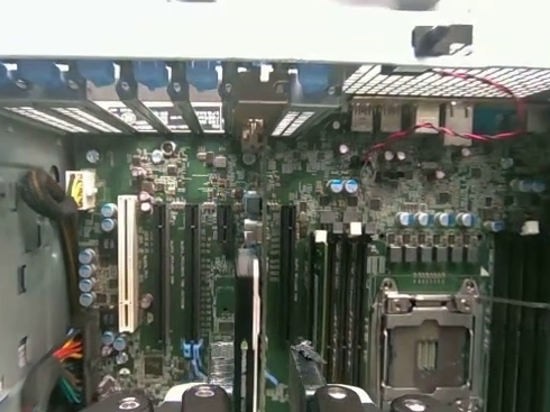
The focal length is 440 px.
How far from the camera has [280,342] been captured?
289 mm

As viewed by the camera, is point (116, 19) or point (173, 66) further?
point (173, 66)

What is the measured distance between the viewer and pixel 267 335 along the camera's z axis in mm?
287

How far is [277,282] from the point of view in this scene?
0.288 meters

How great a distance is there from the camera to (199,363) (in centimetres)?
27.7

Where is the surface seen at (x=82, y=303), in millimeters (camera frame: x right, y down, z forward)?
(-122, 62, 270)

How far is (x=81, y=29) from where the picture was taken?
13.0cm

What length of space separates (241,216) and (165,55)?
16.2cm

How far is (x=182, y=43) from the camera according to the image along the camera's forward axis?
133 millimetres

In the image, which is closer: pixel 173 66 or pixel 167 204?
pixel 173 66

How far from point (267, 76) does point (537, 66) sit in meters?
0.090

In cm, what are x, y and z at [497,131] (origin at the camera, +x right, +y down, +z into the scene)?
(14.6, -4.8, 30.1)

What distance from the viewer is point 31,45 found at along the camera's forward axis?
5.07 inches

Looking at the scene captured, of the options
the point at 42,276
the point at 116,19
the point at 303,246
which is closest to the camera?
the point at 116,19

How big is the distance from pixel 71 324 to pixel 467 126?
0.876 feet

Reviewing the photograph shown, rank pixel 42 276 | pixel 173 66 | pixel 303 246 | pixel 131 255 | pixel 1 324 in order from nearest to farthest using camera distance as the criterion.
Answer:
1. pixel 173 66
2. pixel 1 324
3. pixel 42 276
4. pixel 131 255
5. pixel 303 246

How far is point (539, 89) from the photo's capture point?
24.4 cm

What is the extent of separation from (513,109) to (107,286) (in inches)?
11.17

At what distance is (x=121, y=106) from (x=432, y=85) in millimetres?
154

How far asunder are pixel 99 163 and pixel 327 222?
5.95 inches

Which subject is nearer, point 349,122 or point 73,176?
point 73,176

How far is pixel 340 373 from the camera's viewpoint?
292 mm

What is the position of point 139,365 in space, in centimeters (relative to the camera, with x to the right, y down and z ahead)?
(-8.9, 10.5, 28.2)
